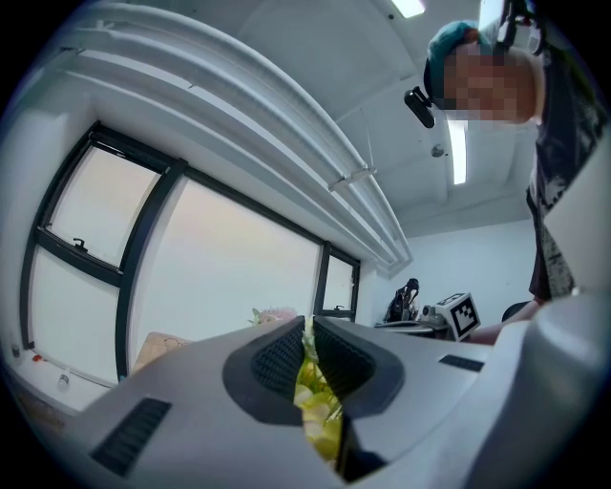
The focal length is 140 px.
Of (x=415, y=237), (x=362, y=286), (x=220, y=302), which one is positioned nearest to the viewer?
(x=220, y=302)

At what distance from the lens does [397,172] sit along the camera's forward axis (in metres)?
2.150

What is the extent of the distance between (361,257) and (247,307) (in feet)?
5.867

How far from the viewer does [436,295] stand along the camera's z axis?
2084 millimetres

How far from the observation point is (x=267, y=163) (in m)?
0.986

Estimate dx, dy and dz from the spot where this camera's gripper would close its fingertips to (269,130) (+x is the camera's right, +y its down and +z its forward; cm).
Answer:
(-23.3, -75.4, 61.8)

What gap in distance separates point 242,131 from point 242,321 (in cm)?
139.8

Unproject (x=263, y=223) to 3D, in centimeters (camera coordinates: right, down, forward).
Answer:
(-38.7, -19.9, 126.8)

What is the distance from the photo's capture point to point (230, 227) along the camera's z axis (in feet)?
3.442

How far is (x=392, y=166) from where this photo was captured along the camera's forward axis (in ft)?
6.798

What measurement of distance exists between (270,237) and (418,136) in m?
2.454

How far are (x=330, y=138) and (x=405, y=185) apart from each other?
2482mm

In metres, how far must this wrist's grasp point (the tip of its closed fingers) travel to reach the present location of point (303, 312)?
1.517

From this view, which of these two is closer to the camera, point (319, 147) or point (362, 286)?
point (319, 147)

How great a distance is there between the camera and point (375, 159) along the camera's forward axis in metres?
2.042

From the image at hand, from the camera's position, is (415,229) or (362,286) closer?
(362,286)

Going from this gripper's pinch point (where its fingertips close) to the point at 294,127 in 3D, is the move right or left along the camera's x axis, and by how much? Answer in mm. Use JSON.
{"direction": "left", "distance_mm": 81}

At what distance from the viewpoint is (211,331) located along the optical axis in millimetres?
833

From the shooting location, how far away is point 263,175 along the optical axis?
36.88 inches

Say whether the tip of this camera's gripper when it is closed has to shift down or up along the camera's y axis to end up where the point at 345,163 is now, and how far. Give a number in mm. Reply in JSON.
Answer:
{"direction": "up", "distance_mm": 626}

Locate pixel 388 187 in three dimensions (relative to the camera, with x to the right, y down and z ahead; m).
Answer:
(1.634, -1.150, 2.550)

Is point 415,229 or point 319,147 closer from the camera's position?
point 319,147

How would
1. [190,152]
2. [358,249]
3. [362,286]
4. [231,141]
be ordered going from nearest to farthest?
[190,152] < [231,141] < [358,249] < [362,286]

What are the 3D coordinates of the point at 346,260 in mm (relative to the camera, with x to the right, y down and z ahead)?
(584, 228, 2074)

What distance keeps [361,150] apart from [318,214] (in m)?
1.548

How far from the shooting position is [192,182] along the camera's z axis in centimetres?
85.2

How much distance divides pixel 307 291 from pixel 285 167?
1.253 meters
